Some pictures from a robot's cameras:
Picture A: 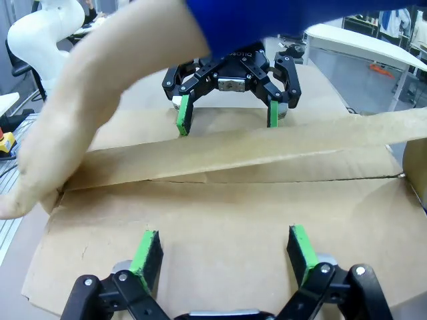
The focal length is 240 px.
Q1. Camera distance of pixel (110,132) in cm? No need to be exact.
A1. 26 centimetres

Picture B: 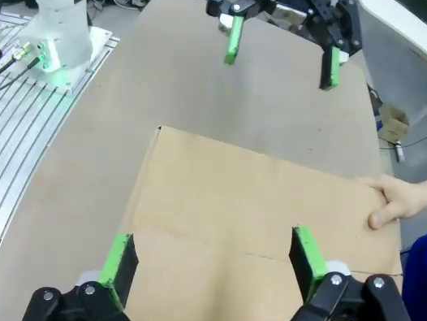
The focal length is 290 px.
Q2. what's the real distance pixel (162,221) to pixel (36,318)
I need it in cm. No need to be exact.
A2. 20 centimetres

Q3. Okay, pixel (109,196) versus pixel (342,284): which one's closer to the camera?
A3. Pixel (342,284)

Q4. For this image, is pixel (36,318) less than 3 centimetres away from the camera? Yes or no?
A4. No

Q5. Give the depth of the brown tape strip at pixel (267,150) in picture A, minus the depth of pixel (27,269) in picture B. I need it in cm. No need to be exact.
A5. -11 centimetres

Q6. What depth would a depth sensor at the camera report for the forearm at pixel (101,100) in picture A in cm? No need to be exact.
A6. 15 centimetres

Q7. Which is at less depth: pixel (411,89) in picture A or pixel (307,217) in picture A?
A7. Pixel (307,217) in picture A

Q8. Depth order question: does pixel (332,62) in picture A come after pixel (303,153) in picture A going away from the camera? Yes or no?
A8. Yes

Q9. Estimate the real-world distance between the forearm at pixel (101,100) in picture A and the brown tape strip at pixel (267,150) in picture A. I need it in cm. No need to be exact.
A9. 13 centimetres

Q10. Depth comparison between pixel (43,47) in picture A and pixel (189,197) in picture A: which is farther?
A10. Pixel (43,47) in picture A

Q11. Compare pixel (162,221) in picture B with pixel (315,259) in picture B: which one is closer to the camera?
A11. Pixel (315,259) in picture B

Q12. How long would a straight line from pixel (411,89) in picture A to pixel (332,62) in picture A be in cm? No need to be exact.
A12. 136 centimetres

